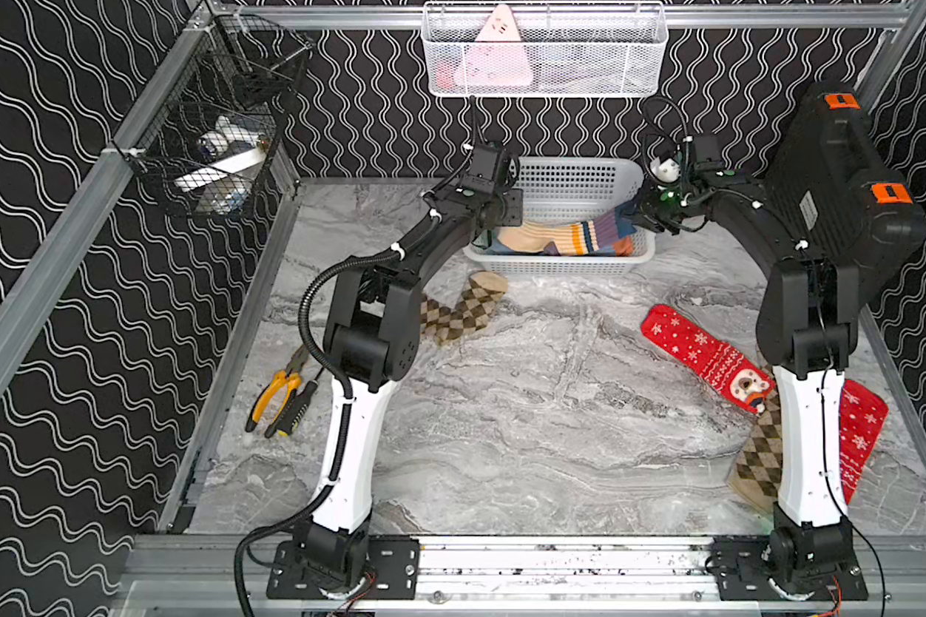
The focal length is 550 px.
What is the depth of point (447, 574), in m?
0.77
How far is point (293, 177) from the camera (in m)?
1.24
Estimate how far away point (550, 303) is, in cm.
103.6
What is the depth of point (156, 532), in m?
0.84
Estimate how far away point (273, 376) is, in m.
0.93
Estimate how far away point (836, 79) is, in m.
1.06
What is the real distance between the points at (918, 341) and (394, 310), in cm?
87.7
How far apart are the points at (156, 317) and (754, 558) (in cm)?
92.6
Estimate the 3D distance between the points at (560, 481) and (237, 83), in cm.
84.8
